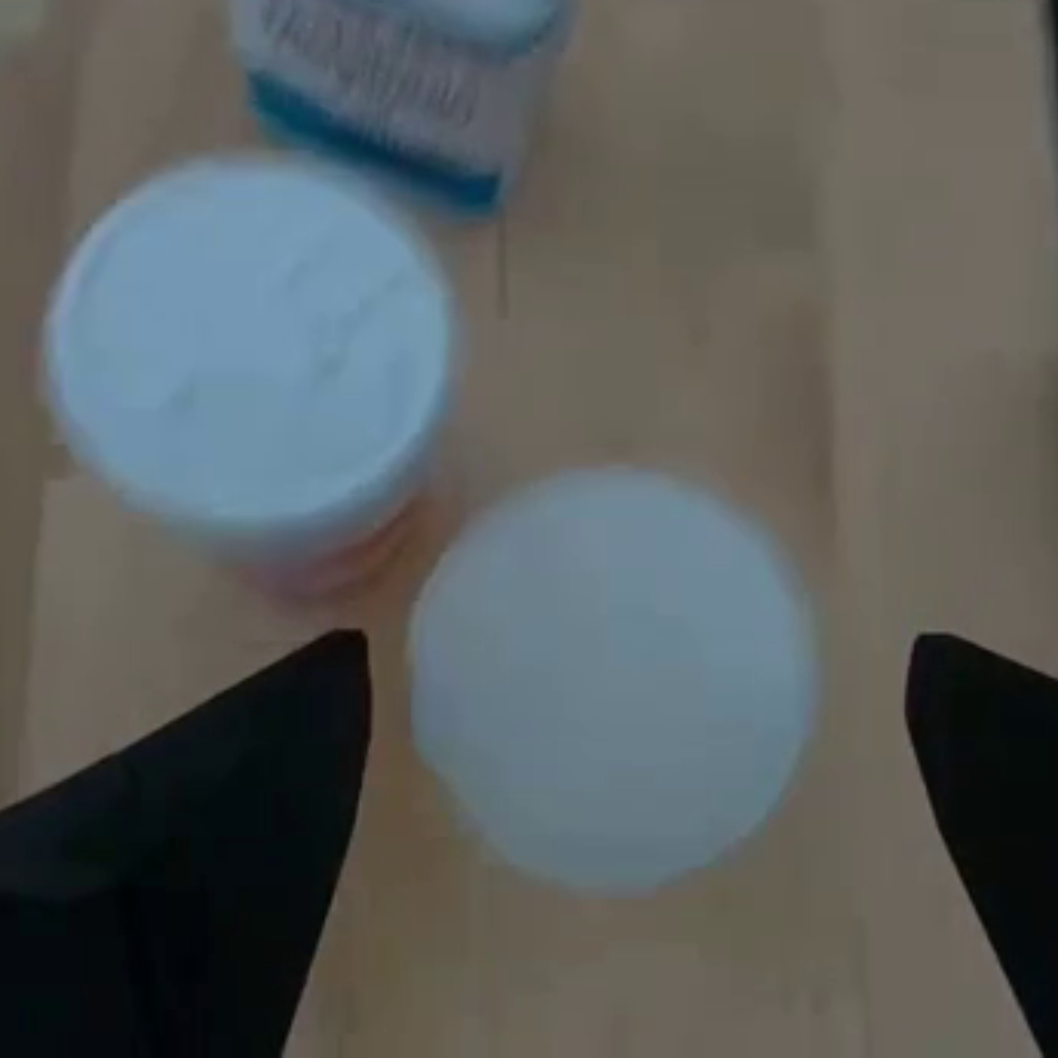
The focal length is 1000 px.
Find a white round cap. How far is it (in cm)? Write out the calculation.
Location: (608, 630)
Edge pixels: (495, 506), (738, 842)
Size in pixels = sqrt((738 - 495)^2 + (842 - 506)^2) = 415 px
Actual size ≈ 4.5 cm
Distance from the camera = focal length * actual size / size in pixels = 1000 * 4.5 / 415 = 10.8 cm
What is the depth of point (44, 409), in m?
0.164
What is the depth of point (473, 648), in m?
0.106
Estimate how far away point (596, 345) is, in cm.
18.4
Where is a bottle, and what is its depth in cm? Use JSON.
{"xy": [397, 44], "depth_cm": 13.4}
